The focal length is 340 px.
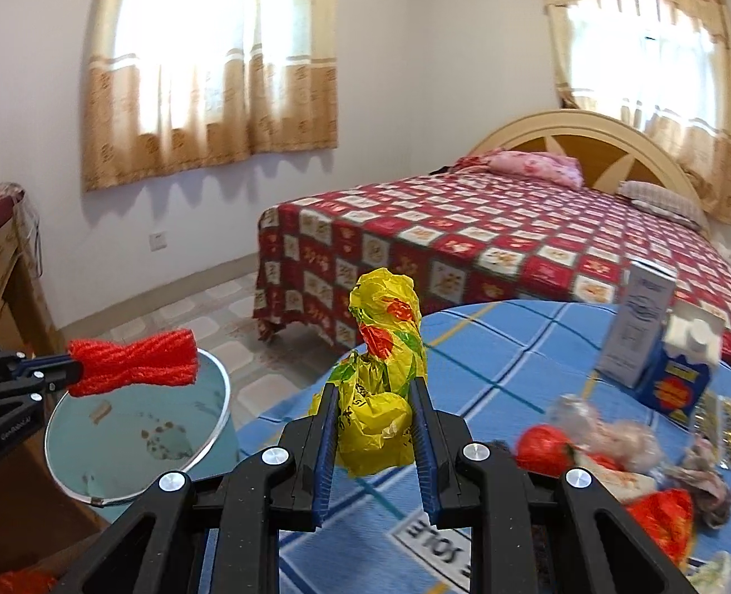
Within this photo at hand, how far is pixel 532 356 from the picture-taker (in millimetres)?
328

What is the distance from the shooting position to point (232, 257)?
1.905 metres

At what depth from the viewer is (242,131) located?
1553 millimetres

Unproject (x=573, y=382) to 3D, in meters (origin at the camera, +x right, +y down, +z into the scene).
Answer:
(0.207, 0.084, 0.289)

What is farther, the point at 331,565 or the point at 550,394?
the point at 550,394

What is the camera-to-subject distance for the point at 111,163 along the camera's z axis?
1126 mm

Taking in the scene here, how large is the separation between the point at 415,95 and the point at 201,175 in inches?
77.50

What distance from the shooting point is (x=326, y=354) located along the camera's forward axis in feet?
4.257

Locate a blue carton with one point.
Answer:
(680,374)

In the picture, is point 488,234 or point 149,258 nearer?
point 488,234

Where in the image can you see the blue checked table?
[485,340]

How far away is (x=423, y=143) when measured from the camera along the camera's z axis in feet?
8.952

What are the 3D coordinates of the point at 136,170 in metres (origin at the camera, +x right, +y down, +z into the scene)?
(-1.050, -0.586, 1.245)

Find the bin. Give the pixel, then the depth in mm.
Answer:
(152, 441), 378 mm

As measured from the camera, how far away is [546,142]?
203.1cm

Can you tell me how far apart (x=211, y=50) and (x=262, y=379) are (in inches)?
62.01

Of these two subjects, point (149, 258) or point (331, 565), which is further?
point (149, 258)

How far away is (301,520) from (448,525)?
32mm

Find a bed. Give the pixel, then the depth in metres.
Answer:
(485, 239), 0.704 metres

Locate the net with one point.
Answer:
(134,363)

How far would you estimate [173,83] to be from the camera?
3.930 feet

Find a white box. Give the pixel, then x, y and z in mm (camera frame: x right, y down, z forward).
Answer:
(641,324), at (275, 26, 260)

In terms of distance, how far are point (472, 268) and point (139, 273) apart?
1.602m
